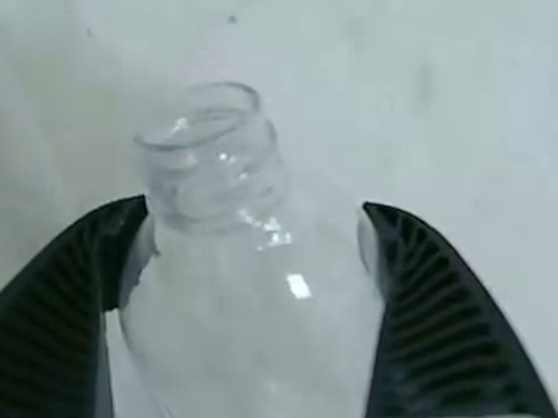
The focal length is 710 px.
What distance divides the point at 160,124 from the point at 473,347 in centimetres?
8.9

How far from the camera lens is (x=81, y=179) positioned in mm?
157

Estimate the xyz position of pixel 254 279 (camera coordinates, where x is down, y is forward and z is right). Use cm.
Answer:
(1.6, 17.0, -0.6)

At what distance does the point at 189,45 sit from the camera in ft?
0.52

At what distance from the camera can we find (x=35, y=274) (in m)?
0.11

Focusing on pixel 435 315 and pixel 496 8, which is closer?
pixel 435 315

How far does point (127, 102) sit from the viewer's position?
0.515ft

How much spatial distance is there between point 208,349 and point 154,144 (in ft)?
0.16

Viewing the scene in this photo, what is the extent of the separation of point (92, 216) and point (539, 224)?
0.11 meters

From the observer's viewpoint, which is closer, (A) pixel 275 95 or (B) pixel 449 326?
(B) pixel 449 326

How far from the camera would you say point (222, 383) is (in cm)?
17.3

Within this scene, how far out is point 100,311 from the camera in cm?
10.7

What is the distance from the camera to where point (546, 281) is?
0.611 feet

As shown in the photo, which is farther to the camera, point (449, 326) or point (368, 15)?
point (368, 15)

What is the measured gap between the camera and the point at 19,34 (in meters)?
0.15

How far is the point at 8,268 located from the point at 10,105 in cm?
3.5

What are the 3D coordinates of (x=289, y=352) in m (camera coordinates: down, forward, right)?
(0.034, 0.175, 0.002)

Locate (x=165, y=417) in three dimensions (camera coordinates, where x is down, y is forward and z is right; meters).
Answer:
(0.048, 0.172, -0.027)

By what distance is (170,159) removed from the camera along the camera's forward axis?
6.30 inches

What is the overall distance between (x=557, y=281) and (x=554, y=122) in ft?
0.13

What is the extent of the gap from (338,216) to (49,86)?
0.07 m
